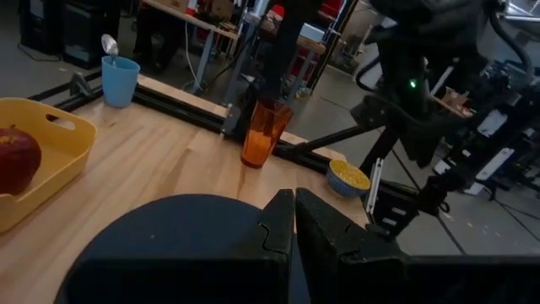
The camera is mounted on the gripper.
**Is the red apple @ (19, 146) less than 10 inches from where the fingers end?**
no

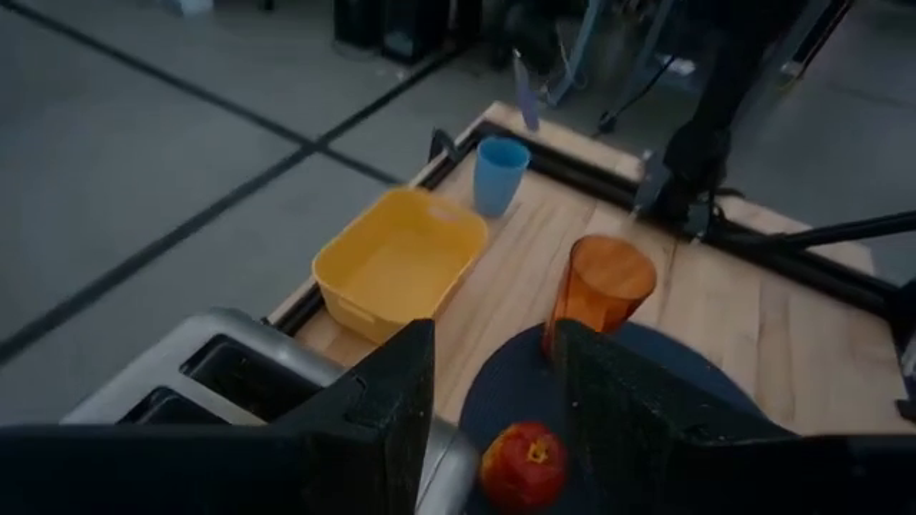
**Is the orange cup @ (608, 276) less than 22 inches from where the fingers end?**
yes

